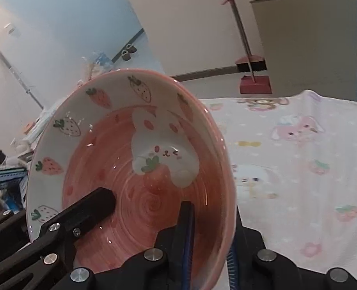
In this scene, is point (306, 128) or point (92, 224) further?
point (306, 128)

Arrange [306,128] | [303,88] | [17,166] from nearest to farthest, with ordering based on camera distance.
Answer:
[306,128] → [17,166] → [303,88]

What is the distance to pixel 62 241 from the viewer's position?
0.329 feet

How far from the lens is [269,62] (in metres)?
1.144

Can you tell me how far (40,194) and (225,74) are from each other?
1.825 meters

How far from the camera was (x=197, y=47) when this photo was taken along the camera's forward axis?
1.726 meters

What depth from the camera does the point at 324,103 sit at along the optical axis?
1.157ft

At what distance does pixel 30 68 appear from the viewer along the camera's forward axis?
2.026 meters

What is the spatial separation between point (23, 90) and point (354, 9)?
2.614 m

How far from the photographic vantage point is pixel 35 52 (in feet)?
6.760

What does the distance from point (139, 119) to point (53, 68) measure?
267.8cm

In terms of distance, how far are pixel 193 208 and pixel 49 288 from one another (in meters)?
0.077

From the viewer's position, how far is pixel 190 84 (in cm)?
191.9

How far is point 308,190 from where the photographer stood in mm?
272

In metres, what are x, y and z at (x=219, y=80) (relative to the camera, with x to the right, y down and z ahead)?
(0.308, -0.494, 1.774)

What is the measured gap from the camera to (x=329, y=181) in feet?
0.869

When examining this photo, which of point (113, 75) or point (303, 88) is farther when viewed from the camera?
point (303, 88)

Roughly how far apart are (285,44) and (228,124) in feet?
2.891

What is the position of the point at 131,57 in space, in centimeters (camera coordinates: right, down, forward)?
(-66.2, -118.4, 308.2)

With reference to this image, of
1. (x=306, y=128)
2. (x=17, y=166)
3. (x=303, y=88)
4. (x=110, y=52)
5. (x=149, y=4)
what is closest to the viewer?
(x=306, y=128)

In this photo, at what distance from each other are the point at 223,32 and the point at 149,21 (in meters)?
0.588

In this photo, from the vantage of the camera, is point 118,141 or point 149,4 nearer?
point 118,141

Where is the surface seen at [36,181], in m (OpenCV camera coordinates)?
(-0.086, 0.022, 0.125)
